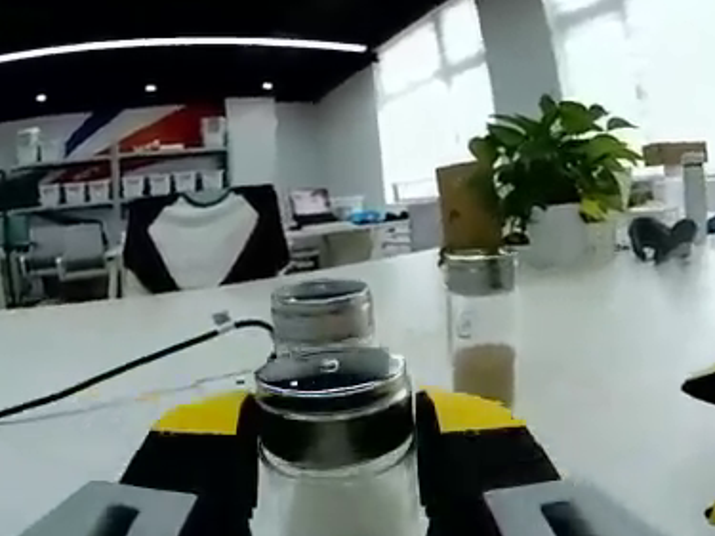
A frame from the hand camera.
Give me the direct distance from the white table @ (633,355) to the plant @ (551,174). Use metres.
about 0.533 m
The white table @ (633,355) vs the surface at (576,275): is the first one farther from the camera? True or false?
false
Give me the difference in range between the surface at (347,180) and the surface at (660,397), the first being farther. Use metres.
about 4.736 m
Depth estimate for the plant @ (551,174), please. Use metres.
about 0.749 m
Is the gap between the camera and the surface at (210,103) smaller than 8.9 m? True or false?
true
Order the surface at (407,79) and the surface at (174,401) by distance to the camera: which is closest?
the surface at (174,401)
